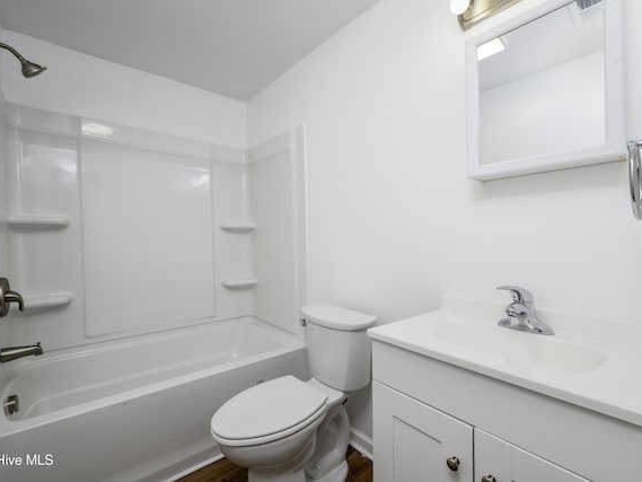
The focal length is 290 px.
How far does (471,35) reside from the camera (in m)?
1.16

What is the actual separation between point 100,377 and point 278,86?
2.32m

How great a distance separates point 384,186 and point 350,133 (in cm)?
40

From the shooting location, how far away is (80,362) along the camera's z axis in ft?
5.74

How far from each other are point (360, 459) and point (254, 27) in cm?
242

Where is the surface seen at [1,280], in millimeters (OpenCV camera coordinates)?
(-1566, 194, 1386)

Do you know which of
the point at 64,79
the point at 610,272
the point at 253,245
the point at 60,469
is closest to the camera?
the point at 610,272

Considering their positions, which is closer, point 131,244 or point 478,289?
point 478,289

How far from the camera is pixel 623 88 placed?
83 cm

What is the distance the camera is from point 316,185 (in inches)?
74.2

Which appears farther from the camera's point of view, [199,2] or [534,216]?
[199,2]

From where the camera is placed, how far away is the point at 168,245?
6.99ft

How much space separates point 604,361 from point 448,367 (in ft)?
1.30

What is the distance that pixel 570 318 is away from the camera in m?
0.94

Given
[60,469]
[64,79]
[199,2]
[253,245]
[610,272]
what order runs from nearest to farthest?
[610,272] → [60,469] → [199,2] → [64,79] → [253,245]

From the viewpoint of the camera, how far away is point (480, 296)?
1.15 m

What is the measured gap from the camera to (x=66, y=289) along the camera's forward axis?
5.74ft

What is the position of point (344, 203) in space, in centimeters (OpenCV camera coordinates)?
(13, -21, 170)

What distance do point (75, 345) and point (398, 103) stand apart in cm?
233

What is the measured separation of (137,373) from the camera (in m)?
1.95

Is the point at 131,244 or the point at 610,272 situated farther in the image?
the point at 131,244

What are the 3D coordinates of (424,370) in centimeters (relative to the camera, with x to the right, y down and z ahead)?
(30, 37, 86)

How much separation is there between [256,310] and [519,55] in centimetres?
227
